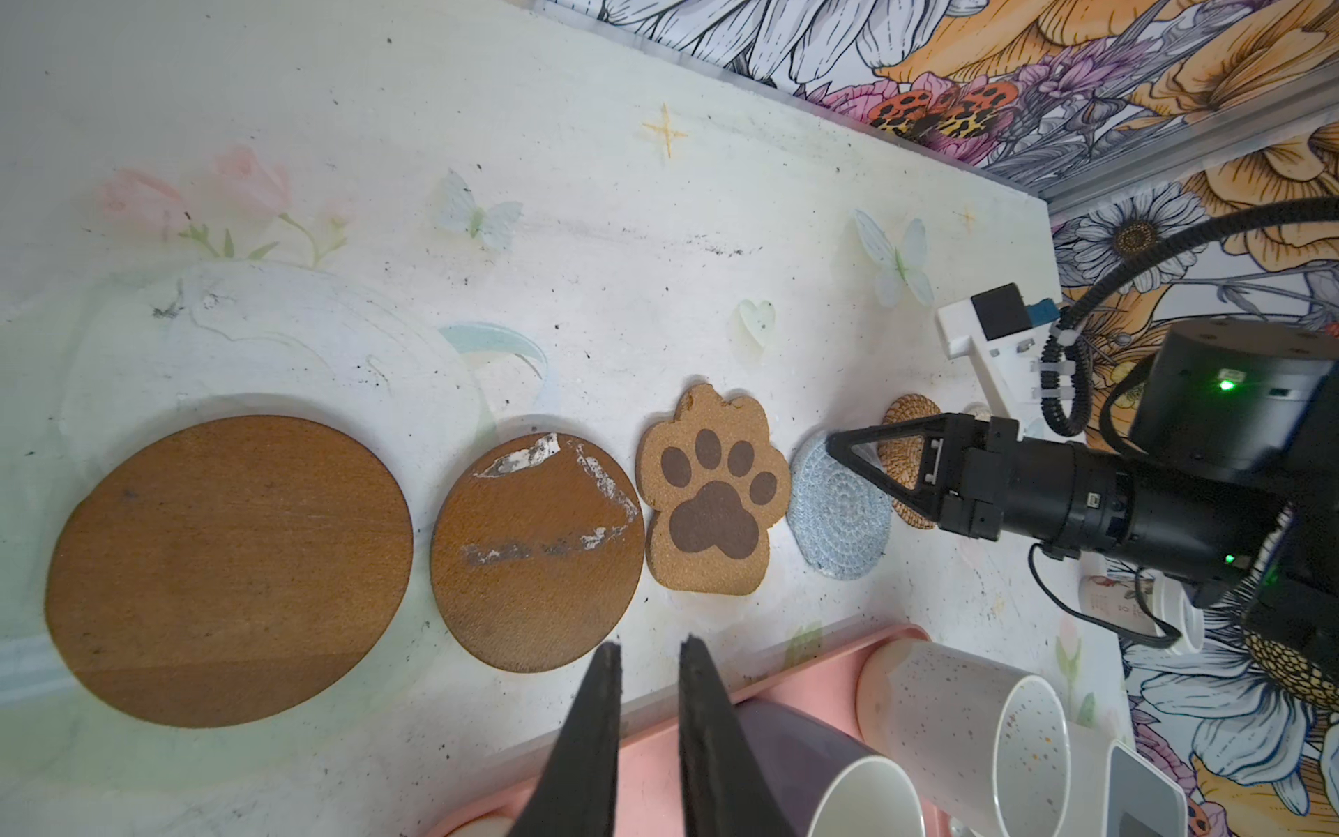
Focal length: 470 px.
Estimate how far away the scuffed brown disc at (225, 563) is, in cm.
17.3
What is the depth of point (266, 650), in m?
0.184
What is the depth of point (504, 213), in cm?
26.1
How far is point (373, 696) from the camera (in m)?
0.206
